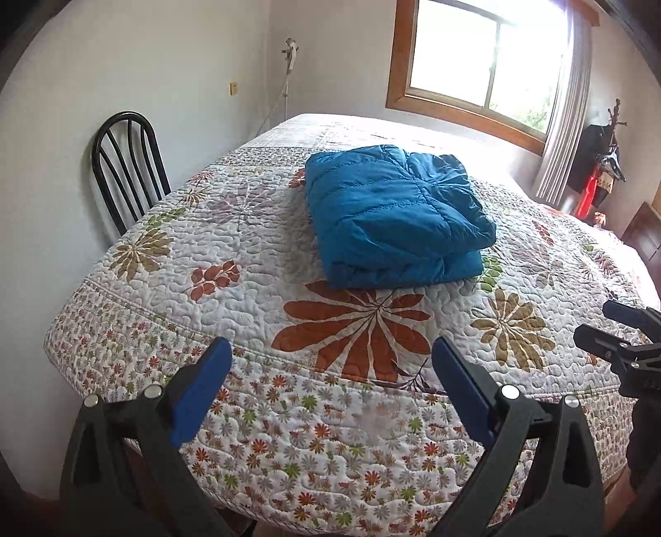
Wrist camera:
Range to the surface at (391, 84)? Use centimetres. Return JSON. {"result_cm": 152.1}
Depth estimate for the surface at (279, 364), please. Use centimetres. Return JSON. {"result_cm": 23.7}
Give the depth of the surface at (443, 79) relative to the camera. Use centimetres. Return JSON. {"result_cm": 145.7}
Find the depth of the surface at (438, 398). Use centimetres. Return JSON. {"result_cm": 21.0}
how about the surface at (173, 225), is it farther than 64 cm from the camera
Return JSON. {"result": false}
